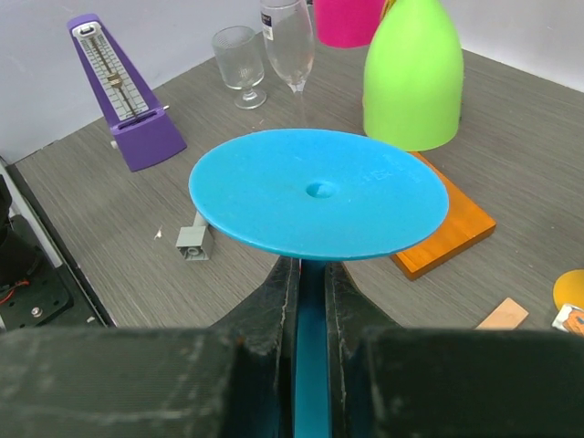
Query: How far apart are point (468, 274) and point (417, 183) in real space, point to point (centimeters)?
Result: 35.0 cm
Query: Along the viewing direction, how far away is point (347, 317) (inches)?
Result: 3.4 in
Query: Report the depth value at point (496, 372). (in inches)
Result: 1.2 in
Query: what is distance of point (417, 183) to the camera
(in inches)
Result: 4.6 in
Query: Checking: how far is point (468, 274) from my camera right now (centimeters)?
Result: 42.2 cm
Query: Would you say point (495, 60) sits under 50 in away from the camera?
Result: yes
